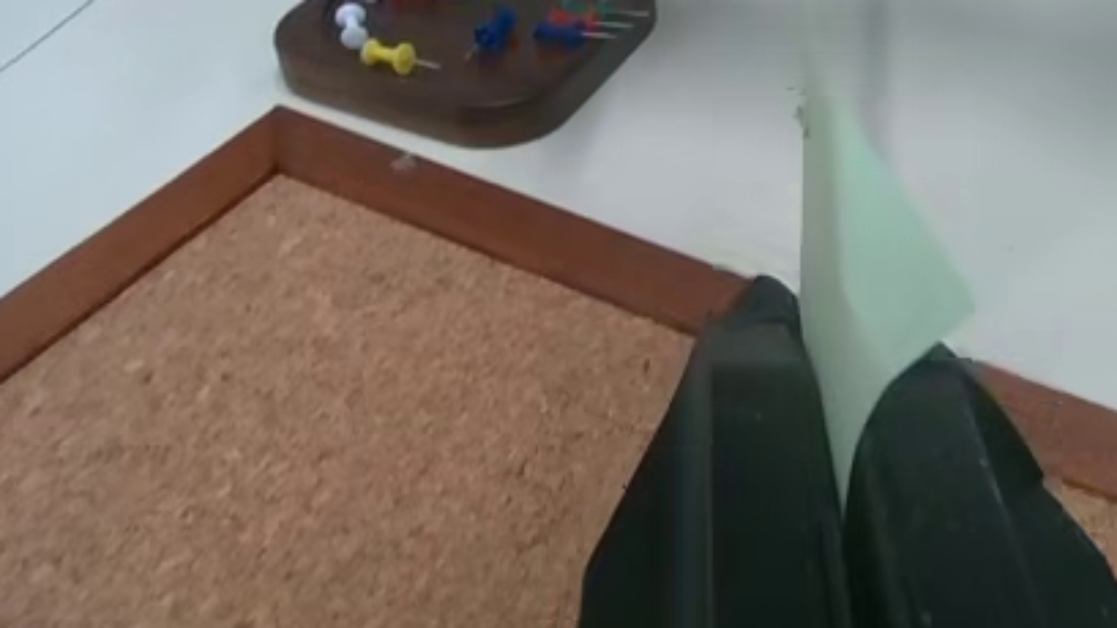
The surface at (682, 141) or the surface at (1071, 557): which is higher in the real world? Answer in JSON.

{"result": "surface at (1071, 557)"}

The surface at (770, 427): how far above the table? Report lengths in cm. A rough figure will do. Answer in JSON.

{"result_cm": 10}

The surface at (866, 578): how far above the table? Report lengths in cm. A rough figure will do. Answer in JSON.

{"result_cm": 10}

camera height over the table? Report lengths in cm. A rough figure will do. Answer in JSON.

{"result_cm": 16}

